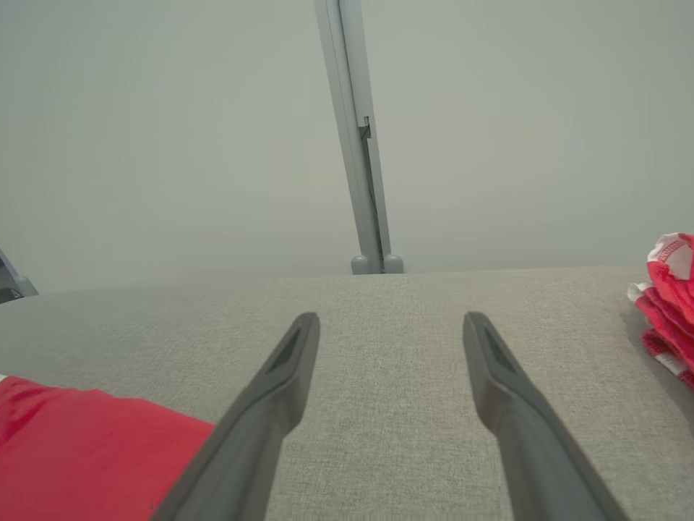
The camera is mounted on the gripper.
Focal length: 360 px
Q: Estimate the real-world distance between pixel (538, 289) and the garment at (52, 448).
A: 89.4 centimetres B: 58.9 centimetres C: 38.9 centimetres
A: C
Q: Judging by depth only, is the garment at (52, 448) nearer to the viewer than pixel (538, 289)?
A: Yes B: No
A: A
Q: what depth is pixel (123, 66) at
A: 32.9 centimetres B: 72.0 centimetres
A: B
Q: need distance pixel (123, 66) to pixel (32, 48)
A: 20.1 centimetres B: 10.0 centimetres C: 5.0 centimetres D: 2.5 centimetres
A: A
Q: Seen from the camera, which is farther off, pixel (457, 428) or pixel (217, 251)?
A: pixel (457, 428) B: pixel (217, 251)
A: B
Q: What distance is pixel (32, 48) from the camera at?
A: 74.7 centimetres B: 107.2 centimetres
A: A
